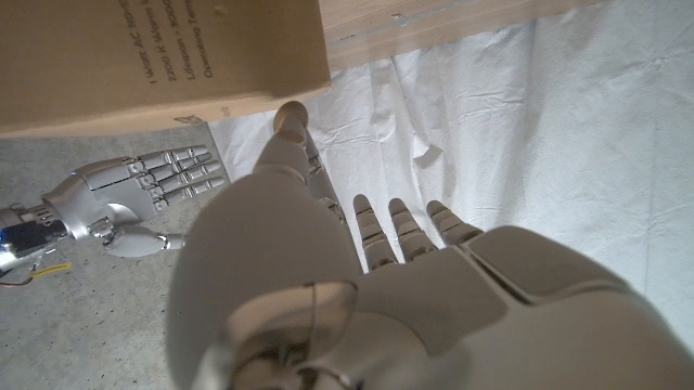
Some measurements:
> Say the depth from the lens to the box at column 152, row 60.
approximately 0.111m
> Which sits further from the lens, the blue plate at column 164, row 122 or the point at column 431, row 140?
blue plate not visible
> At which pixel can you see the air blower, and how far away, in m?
air blower not found
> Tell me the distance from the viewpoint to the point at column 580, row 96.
approximately 0.521m
